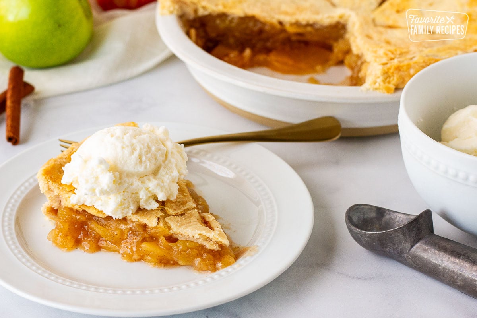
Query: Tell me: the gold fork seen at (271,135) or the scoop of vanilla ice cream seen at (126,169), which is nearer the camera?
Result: The nearer one is the scoop of vanilla ice cream.
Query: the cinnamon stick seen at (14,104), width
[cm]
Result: Around 1.1 cm, I'd say.
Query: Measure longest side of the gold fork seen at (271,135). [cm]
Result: I'd guess 18.7 cm.
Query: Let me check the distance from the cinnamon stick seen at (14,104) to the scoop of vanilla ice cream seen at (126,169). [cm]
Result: About 17.2 cm, straight-line.
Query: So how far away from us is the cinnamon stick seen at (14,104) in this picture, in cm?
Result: Depth: 55.8 cm.
